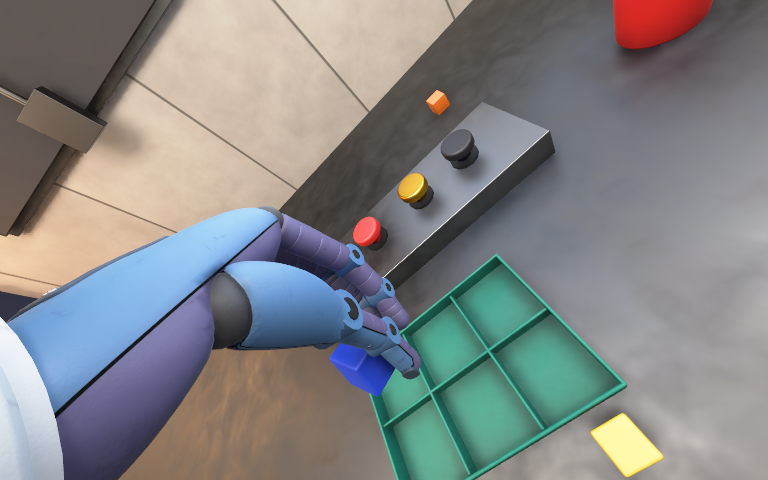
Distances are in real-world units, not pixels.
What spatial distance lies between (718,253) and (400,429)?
33.4 cm

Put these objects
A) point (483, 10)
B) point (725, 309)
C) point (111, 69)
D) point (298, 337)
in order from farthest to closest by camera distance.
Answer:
1. point (111, 69)
2. point (483, 10)
3. point (725, 309)
4. point (298, 337)

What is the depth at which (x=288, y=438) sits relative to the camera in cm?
40.5

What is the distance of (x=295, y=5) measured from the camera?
1114 millimetres

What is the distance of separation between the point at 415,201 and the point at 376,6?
129.3cm

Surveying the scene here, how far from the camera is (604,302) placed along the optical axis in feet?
0.82

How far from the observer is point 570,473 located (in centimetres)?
21.8

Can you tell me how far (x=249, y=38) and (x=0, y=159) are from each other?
3.425 ft

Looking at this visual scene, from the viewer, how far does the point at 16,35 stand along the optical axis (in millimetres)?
875

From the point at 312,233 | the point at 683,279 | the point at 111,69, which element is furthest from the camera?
the point at 111,69

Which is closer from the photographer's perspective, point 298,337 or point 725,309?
point 298,337

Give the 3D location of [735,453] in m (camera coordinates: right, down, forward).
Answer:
(0.227, 0.138, 0.177)

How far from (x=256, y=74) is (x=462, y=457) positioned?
147.5cm

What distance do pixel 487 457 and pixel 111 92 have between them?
159.5 cm

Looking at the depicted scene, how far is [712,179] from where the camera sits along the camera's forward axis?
0.796ft

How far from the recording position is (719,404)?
18.9cm

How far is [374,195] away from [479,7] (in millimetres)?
487

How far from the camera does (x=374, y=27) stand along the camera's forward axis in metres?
1.26

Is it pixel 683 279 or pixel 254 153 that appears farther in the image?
pixel 254 153

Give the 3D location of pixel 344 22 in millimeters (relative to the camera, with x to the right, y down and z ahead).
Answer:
(-174, -956, 1205)

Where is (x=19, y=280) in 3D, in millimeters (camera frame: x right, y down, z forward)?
(-1827, 203, 1374)

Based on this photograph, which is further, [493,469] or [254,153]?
[254,153]

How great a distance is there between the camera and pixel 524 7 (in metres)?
0.51
